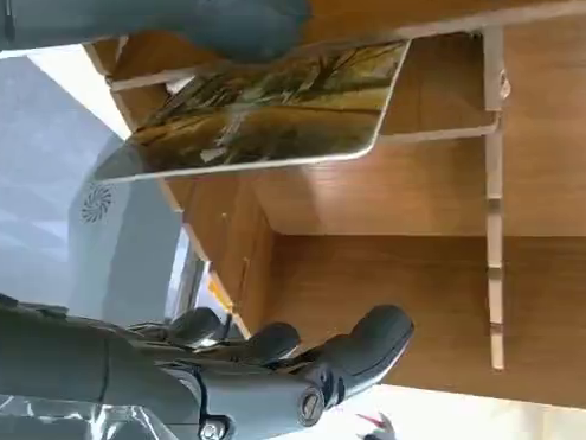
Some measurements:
**Question:** Is the spot at pixel (494, 78) more than 27cm from where the picture was taken?
**Answer:** nope

**Question:** Which one is deeper in the image, the spot at pixel (513, 141) or the spot at pixel (329, 50)?
**Answer:** the spot at pixel (513, 141)

**Question:** Please report the distance between the lens and the spot at pixel (155, 202).
**Answer:** ~123.6cm

